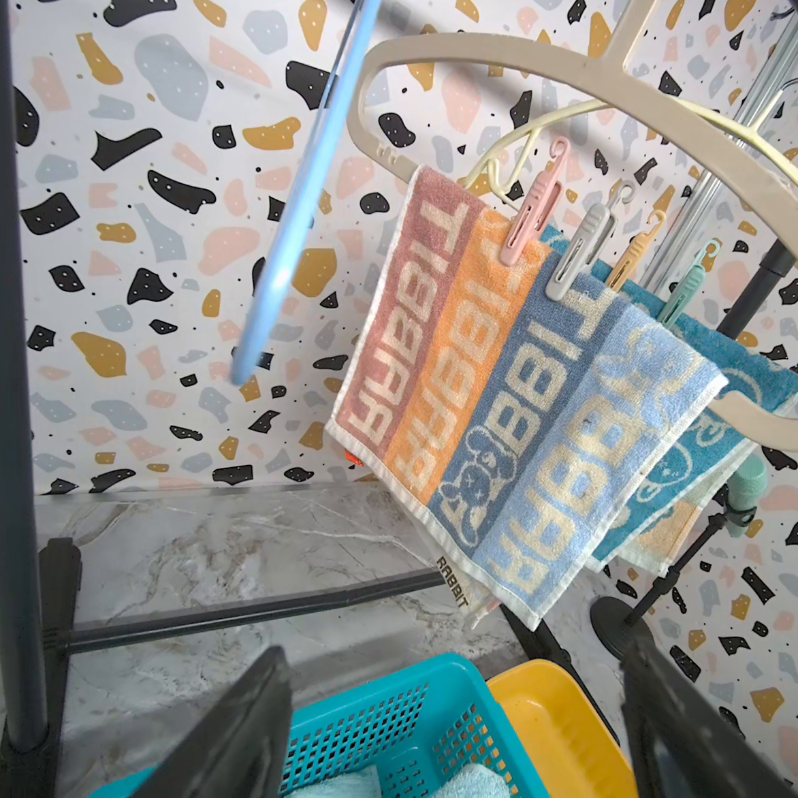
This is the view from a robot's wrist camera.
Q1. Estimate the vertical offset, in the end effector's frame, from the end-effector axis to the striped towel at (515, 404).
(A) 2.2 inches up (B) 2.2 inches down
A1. (B) 2.2 inches down

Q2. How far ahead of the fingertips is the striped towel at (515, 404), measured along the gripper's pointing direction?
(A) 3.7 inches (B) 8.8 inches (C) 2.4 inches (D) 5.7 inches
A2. (B) 8.8 inches

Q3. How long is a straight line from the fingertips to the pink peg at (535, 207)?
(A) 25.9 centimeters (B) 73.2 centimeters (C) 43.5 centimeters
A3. (A) 25.9 centimeters

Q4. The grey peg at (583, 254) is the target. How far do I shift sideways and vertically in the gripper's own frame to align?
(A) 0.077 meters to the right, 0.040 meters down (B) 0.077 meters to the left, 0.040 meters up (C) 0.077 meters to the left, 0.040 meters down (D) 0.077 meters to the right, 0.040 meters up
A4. (D) 0.077 meters to the right, 0.040 meters up

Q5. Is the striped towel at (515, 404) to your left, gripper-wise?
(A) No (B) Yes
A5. (A) No

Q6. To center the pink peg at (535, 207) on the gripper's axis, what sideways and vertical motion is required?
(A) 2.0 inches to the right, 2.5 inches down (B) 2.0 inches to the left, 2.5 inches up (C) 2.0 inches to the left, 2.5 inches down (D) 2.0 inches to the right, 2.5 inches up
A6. (D) 2.0 inches to the right, 2.5 inches up

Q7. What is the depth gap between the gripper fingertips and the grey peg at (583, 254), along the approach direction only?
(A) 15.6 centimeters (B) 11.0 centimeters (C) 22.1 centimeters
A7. (C) 22.1 centimeters

